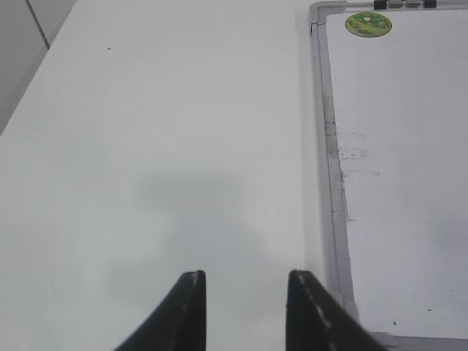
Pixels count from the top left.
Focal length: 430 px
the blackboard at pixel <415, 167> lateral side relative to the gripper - Right
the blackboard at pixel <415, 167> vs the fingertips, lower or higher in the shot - Higher
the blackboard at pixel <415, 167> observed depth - 400 mm
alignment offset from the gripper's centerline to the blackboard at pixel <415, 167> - 157 mm right / 50 mm down
